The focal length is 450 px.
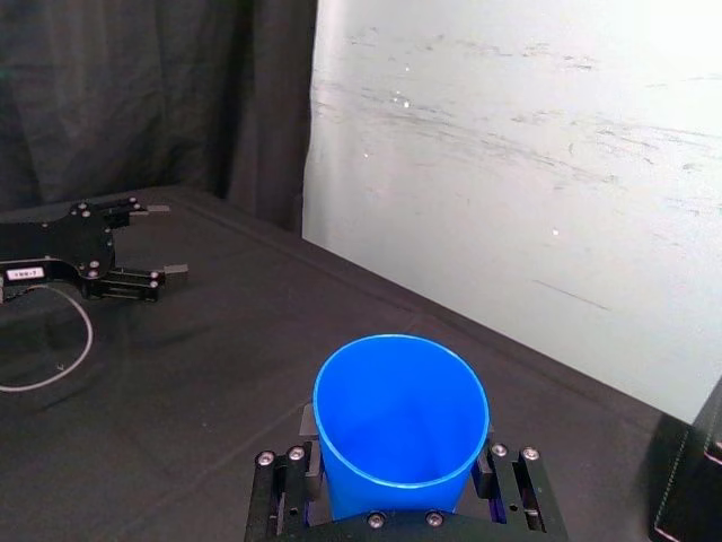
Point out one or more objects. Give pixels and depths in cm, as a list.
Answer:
- blue cup (402, 422): 18.3 cm

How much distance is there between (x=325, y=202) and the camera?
1016 millimetres

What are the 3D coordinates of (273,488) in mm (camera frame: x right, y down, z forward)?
(-30, 69, 145)

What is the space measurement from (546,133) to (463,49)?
19.3 centimetres

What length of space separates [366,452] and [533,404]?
0.272m

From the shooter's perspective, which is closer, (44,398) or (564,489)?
(564,489)

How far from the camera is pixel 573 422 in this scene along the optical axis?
392 mm

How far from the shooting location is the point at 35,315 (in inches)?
17.91

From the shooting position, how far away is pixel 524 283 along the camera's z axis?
2.443 ft

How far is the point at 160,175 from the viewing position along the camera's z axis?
0.816m

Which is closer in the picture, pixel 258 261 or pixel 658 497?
pixel 658 497

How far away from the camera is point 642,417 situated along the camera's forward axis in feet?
1.330

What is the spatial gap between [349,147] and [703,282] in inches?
25.56

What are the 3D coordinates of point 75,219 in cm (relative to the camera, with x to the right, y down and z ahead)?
(-23.5, -4.7, 35.6)

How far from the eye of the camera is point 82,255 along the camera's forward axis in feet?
1.105

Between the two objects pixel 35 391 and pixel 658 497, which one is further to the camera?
pixel 35 391

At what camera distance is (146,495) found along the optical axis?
29.8 centimetres

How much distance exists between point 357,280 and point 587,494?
1.138ft
